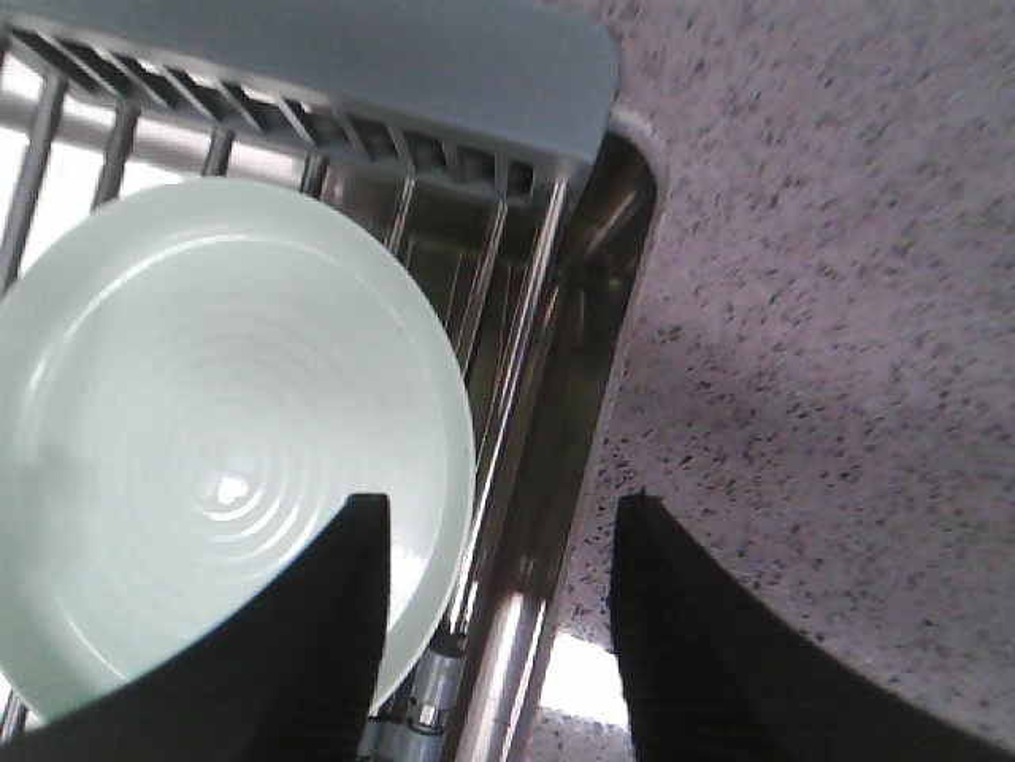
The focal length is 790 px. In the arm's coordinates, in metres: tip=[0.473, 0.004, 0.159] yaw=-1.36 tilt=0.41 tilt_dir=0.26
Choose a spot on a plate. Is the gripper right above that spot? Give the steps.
Plate: pixel (224, 361)
Spot straight below the gripper: (508, 471)
Offset right in the image ≈ -0.095 m
Offset up in the image ≈ 0.033 m
Image right, in the arm's axes = (cos(yaw), sin(yaw)) = (cos(-1.36), sin(-1.36)) = (0.209, -0.978)
Image up, in the arm's axes = (-sin(yaw), cos(yaw)) = (0.978, 0.209)
Move = offset right × image right + offset up × image up = -0.095 × (0.209, -0.978) + 0.033 × (0.978, 0.209) = (0.012, 0.100) m
Goal = tip + move = (0.473, 0.004) + (0.012, 0.100) = (0.485, 0.104) m
Length of the move = √(0.012² + 0.100²) = 0.101 m
Lined up (within 0.02 m)? 0.101 ≥ 0.02, so no
